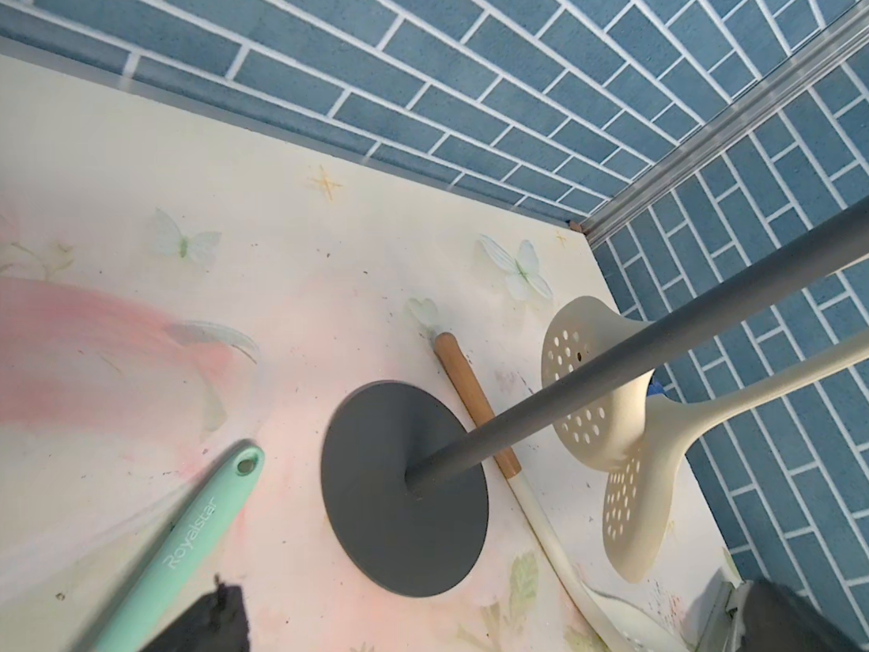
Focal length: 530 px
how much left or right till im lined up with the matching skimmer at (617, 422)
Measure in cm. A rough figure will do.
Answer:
right by 7 cm
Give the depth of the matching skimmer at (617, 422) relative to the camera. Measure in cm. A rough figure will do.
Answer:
30 cm
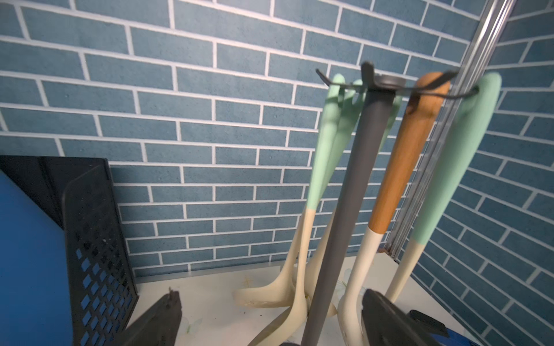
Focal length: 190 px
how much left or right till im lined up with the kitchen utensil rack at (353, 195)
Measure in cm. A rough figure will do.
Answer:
right by 6 cm
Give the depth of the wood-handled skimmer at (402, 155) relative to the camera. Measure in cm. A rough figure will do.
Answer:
15 cm
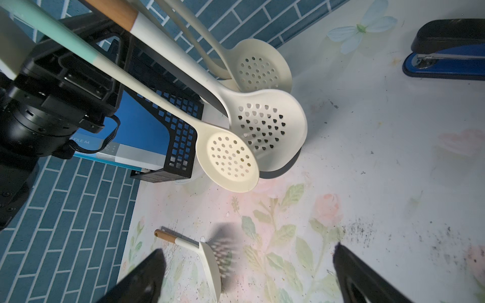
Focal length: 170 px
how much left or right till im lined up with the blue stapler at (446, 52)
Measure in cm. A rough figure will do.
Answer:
right by 26 cm
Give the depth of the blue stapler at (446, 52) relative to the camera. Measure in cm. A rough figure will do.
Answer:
22 cm
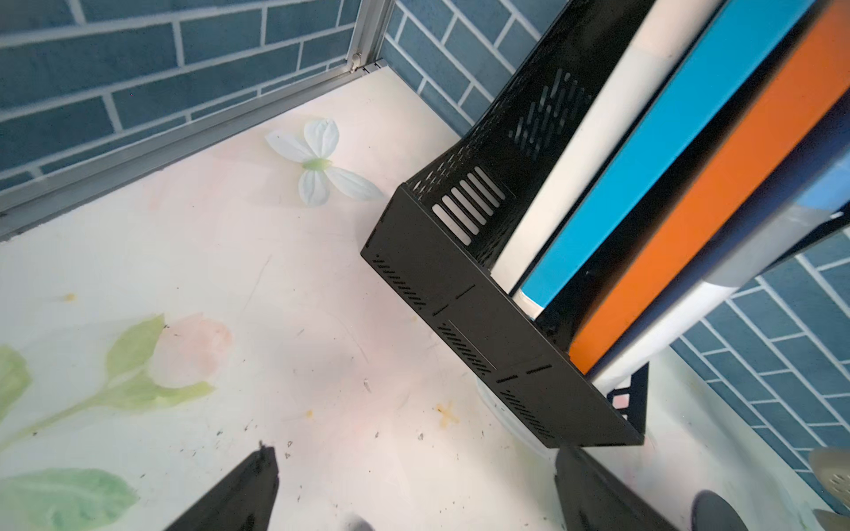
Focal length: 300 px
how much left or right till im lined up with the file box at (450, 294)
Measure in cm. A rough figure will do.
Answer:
right by 3 cm
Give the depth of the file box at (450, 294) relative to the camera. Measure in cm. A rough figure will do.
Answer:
24 cm
